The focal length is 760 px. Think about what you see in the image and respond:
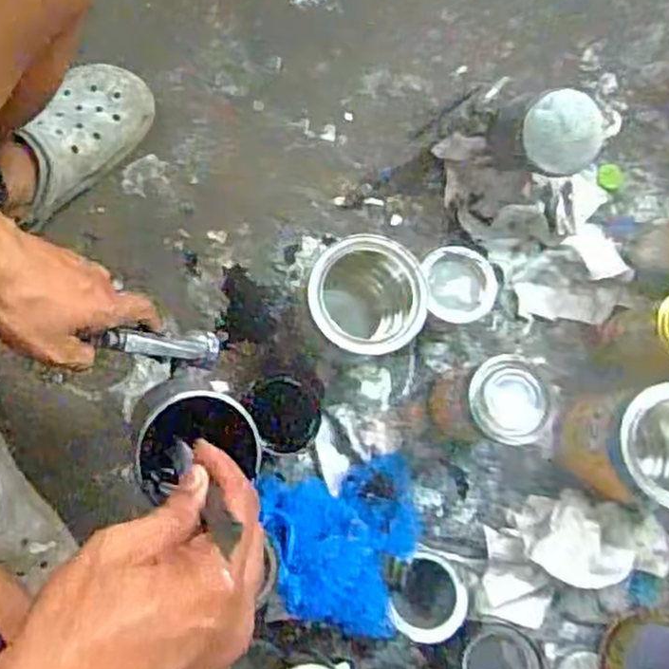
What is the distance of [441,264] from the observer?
77.2 centimetres

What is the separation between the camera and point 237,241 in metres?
0.806

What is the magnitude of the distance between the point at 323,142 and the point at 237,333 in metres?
0.233

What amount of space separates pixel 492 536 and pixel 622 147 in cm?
45.2

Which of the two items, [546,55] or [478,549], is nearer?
[478,549]

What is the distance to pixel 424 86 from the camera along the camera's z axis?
0.859 meters

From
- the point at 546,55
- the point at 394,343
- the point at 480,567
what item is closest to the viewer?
the point at 394,343

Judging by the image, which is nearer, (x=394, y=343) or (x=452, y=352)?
(x=394, y=343)

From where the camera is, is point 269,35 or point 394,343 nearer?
point 394,343

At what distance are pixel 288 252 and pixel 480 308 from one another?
20.5cm

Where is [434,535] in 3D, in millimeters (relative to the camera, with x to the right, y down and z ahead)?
(91, 190, 797)

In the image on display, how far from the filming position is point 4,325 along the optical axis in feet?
1.522

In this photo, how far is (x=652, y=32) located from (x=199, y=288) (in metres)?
0.611

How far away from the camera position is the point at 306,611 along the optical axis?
2.173 ft

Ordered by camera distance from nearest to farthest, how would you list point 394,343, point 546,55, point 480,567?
point 394,343 → point 480,567 → point 546,55

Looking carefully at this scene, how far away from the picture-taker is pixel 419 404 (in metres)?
0.811

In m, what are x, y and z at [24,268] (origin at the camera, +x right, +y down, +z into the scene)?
(-0.196, -0.042, 0.455)

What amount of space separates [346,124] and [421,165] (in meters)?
0.094

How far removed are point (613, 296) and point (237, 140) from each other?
0.428m

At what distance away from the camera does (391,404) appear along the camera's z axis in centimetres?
80.5

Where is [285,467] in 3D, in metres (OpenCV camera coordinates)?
(-0.053, 0.128, 0.780)

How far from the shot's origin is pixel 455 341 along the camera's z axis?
2.720ft

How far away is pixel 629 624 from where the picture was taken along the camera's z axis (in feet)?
2.585
